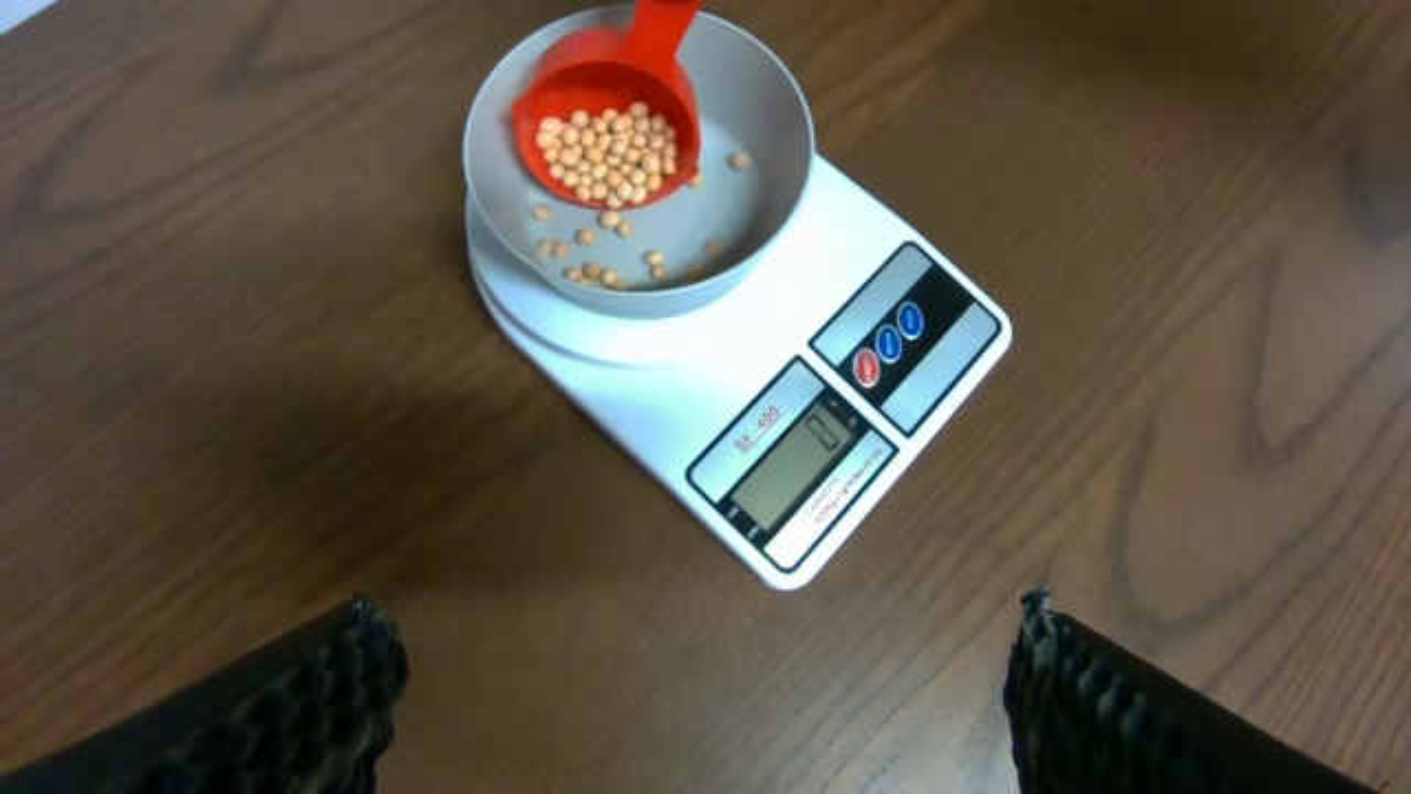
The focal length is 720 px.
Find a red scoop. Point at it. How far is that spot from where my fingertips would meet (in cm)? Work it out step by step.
Where the fingertips would meet: pixel (704, 651), depth ≈ 9.5 cm
Red scoop: pixel (609, 67), depth ≈ 24.0 cm
Ahead = object depth − fingertip depth = 24.0 − 9.5 = 14.5 cm
Right of the fingertips ≈ -3.3 cm
Down from the fingertips ≈ -14.5 cm
Straight-line distance = √(ahead² + right² + down²) = √(14.5² + (-3.3)² + (-14.5)²) = 20.8 cm
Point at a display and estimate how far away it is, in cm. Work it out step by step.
Location: (816, 442)
Opposite edges: (749, 512), (837, 419)
Size in pixels = √((837 − 749)² + (512 − 419)²) = 128 px
Actual size ≈ 5.1 cm
Distance from the camera = focal length × actual size / size in pixels = 720 × 5.1 / 128 = 28.7 cm
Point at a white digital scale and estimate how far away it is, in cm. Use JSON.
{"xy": [777, 398], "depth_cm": 28.2}
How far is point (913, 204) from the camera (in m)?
0.338
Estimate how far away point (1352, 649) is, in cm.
27.7
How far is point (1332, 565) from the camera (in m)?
0.288
